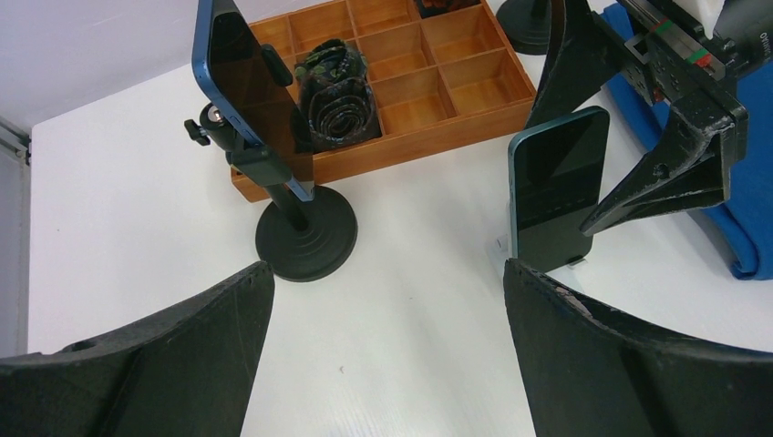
the phone stand at (307, 229) offset left or right (centimeters; count right as positive): -8.7
TCP to the phone stand at (307, 229) along tool axis (centimeters): 17.7
